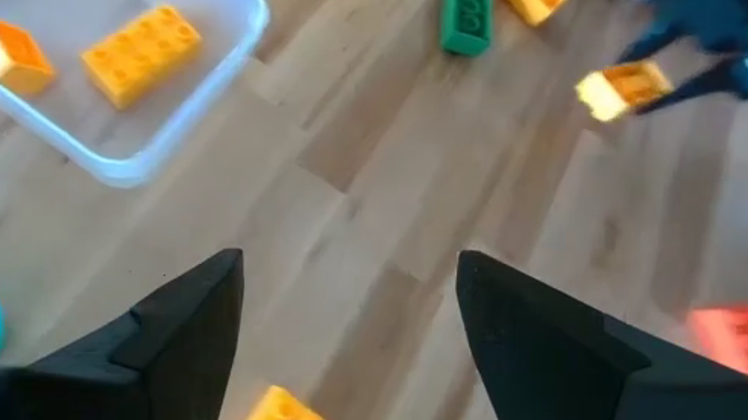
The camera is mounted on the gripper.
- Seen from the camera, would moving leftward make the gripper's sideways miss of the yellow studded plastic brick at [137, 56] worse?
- No
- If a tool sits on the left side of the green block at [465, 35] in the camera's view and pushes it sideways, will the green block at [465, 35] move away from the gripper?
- Yes
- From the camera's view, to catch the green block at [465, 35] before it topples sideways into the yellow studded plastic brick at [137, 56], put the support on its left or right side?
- Left
